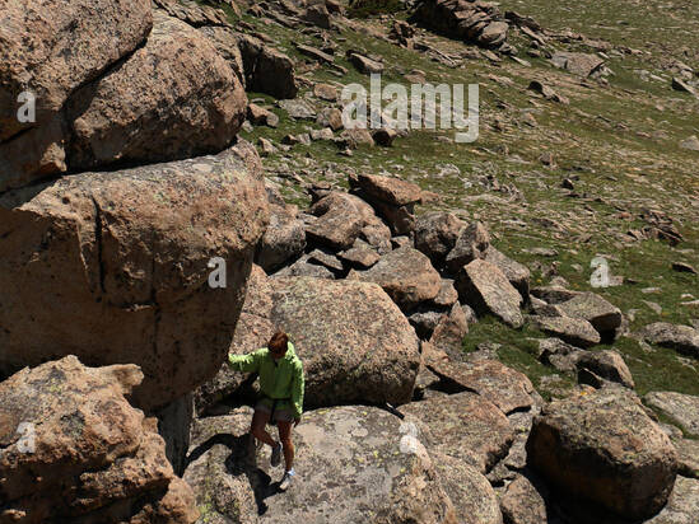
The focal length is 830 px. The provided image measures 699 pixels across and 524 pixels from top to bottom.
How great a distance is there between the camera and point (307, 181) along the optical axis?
76.6 ft

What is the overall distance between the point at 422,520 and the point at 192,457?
3425 millimetres

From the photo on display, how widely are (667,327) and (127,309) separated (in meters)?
14.2

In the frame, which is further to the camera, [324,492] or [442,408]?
[442,408]

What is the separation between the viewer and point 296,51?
32.7 metres

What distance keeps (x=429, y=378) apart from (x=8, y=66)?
926 centimetres

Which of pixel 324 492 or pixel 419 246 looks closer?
pixel 324 492

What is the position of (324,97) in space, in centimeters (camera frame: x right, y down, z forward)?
(-89, -599, 2959)

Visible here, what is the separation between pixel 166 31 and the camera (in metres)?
12.1

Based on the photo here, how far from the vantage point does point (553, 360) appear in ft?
59.4

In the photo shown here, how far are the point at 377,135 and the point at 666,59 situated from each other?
28737mm

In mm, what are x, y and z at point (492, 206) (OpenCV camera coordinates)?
(4469, -1751, 25520)

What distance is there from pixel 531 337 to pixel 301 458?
8088 millimetres

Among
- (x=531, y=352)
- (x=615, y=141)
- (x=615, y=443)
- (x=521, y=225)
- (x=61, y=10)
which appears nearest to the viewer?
(x=61, y=10)

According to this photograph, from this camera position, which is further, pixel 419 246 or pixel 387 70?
pixel 387 70

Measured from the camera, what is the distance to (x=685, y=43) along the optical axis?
171 feet

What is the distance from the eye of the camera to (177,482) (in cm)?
1048

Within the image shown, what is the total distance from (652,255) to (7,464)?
1943cm

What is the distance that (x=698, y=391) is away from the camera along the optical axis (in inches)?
728

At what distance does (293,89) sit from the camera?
28.8 m

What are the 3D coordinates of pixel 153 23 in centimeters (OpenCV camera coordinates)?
(-287, -353, 1212)

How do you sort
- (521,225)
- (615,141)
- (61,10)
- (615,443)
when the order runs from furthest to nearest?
(615,141), (521,225), (615,443), (61,10)

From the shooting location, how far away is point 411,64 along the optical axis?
36.5m
